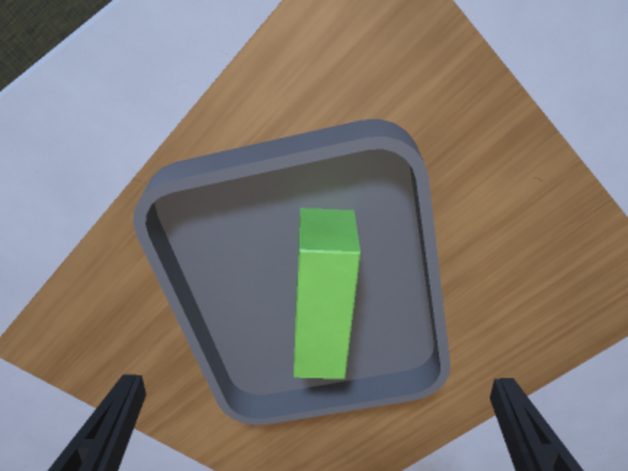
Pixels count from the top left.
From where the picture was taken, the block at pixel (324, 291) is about 27.3 cm away.
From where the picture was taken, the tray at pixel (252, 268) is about 31.8 cm away.
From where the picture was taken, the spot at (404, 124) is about 27.9 cm away.
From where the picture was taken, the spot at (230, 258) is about 31.5 cm away.
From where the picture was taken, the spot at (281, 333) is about 34.4 cm away.
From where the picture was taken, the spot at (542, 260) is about 32.2 cm away.
